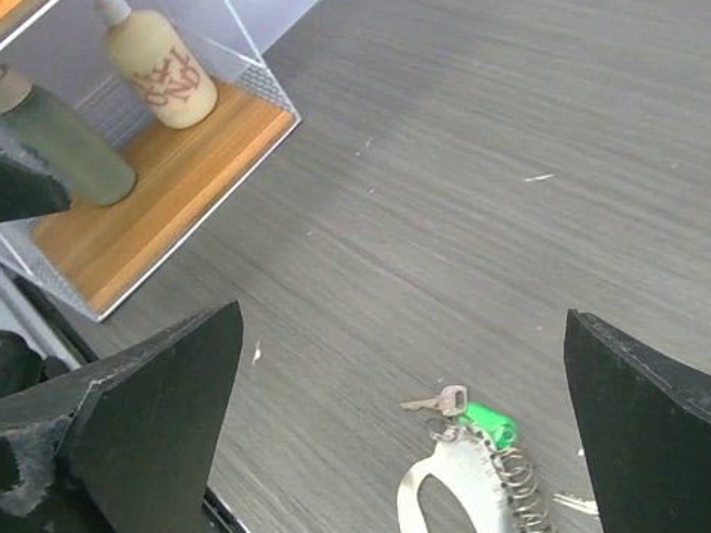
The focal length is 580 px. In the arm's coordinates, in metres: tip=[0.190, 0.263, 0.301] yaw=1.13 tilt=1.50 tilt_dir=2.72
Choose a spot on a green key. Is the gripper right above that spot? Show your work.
Green key: at (502, 426)
Spot straight below the gripper: (539, 528)
Error right in the picture ≈ -0.018 m
Error up in the picture ≈ 0.067 m
Picture right, in the arm's axes = (cos(yaw), sin(yaw)) = (cos(1.13), sin(1.13)) = (0.427, 0.904)
Picture up, in the arm's axes = (-sin(yaw), cos(yaw)) = (-0.904, 0.427)
Move = error right × picture right + error up × picture up = -0.018 × (0.427, 0.904) + 0.067 × (-0.904, 0.427) = (-0.068, 0.012) m
Target = tip + move = (0.190, 0.263) + (-0.068, 0.012) = (0.122, 0.275) m
Length of the move = √((-0.068)² + 0.012²) = 0.069 m
Lined up (within 0.02 m)? 0.069 ≥ 0.02, so no
